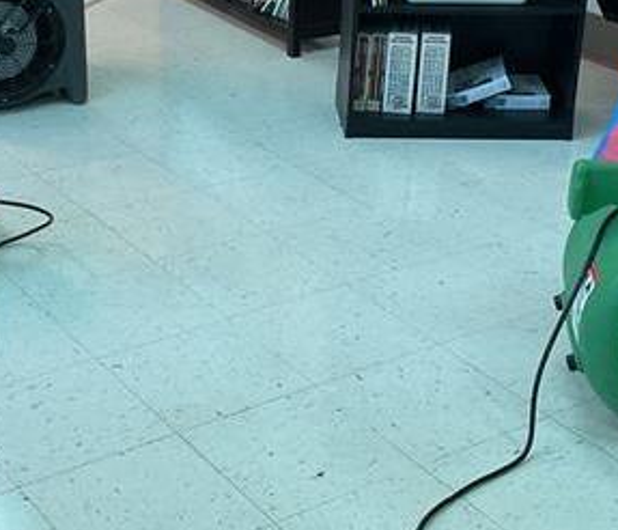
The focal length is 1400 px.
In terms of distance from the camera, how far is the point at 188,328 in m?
2.80

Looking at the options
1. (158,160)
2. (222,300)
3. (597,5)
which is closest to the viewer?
(222,300)

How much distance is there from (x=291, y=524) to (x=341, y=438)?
26 cm

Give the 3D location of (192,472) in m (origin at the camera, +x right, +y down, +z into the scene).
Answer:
(-0.20, 0.35, 2.37)

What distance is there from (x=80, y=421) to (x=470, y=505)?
698mm

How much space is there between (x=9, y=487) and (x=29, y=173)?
1.35 meters

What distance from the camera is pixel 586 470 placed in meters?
2.43

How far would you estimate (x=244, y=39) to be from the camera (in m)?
4.61

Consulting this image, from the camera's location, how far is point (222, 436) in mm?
2471

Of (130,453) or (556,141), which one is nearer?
(130,453)

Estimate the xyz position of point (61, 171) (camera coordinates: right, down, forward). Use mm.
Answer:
(-631, -238, 3529)

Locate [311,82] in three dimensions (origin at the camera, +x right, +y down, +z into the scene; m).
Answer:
(0.01, -0.56, 4.23)

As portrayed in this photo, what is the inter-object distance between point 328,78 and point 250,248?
1.26m

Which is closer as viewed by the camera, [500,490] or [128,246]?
[500,490]

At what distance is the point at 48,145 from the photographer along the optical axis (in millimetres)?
3686

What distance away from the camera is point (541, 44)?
13.0ft

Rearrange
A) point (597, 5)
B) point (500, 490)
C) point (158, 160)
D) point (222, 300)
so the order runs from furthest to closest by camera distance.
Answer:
1. point (597, 5)
2. point (158, 160)
3. point (222, 300)
4. point (500, 490)

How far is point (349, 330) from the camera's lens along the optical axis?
2818 millimetres

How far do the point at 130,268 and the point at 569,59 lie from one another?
148 centimetres

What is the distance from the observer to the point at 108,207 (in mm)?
3325

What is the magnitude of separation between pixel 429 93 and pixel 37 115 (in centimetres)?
110

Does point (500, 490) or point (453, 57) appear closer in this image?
point (500, 490)

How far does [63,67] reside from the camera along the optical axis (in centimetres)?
390
